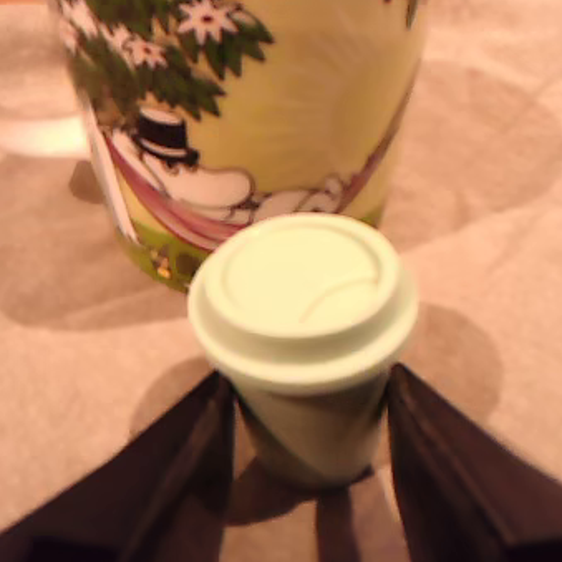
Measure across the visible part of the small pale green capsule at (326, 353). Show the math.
True span: about 4.5 cm
Opposite edges: (259, 222), (375, 448)
Span in pixels = sqrt((375 - 259)^2 + (448 - 222)^2) = 254 px
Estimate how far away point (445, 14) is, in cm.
27.6
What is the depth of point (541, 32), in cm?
27.0
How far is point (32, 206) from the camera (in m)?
0.193
